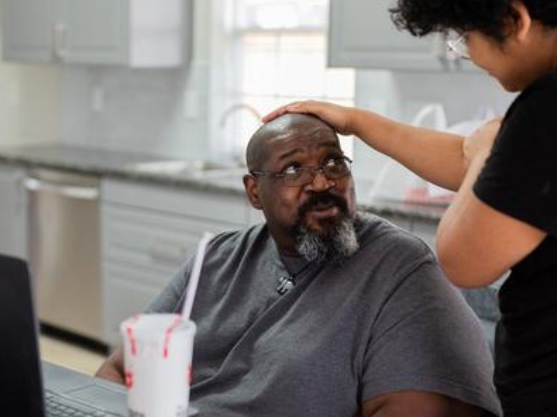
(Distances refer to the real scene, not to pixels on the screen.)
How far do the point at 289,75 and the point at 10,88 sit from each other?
202 cm

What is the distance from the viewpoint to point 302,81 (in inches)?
189

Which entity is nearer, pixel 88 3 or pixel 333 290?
pixel 333 290

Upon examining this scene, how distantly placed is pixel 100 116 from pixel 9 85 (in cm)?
83

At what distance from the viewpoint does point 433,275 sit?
1.89 m

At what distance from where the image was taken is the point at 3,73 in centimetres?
618

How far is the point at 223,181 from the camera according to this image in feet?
14.6

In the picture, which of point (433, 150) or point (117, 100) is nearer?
point (433, 150)

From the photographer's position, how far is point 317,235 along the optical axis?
1991mm

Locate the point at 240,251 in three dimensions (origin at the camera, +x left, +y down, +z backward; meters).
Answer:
(0.07, 0.08, -2.18)

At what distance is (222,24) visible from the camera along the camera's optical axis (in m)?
5.00

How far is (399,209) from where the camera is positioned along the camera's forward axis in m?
3.71

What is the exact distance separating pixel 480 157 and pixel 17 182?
13.1ft

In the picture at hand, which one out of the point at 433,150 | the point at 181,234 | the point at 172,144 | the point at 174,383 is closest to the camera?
the point at 174,383

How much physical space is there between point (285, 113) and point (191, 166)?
2.91 meters

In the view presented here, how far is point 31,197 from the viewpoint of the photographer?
205 inches

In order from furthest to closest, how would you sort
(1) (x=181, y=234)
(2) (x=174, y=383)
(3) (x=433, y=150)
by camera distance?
(1) (x=181, y=234) > (3) (x=433, y=150) > (2) (x=174, y=383)

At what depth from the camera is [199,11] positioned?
5.04 m

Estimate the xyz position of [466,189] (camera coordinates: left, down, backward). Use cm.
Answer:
(-25, -2, -155)

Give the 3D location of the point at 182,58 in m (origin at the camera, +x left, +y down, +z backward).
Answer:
(0.43, -0.68, -5.09)

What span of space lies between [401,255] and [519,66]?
1.47 feet

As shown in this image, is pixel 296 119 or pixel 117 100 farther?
pixel 117 100

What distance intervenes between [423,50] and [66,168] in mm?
1935
